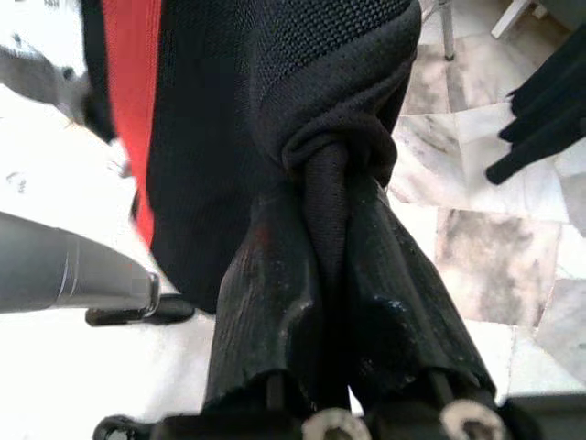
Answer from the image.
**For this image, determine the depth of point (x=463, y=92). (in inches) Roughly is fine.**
45 in

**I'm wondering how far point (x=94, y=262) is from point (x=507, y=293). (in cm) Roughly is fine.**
89 cm

